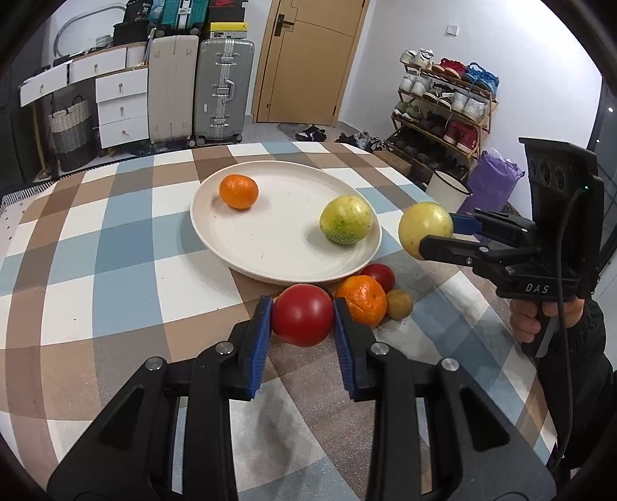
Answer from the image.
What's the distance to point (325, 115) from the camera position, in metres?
2.525 m
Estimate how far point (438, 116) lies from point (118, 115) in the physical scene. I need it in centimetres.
239.4 cm
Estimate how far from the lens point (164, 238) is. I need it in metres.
0.241 m
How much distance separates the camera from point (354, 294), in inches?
7.8 in
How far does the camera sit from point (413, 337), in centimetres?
21.7 cm
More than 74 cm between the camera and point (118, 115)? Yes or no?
yes
